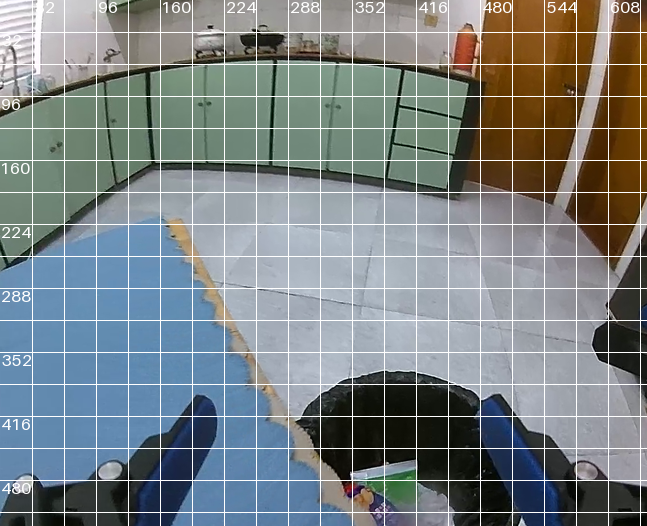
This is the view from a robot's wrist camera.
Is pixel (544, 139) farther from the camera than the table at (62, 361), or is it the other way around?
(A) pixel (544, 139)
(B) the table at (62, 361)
A

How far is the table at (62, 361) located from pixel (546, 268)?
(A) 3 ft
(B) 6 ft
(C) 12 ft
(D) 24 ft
B

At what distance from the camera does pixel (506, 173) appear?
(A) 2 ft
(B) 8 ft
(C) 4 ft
B

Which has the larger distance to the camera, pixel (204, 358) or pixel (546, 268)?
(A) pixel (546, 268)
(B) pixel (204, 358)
A

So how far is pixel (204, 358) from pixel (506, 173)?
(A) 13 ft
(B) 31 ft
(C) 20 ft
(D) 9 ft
D

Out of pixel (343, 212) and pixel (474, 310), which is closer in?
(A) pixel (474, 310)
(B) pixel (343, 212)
A

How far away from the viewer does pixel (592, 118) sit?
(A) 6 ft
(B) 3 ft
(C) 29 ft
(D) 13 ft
A

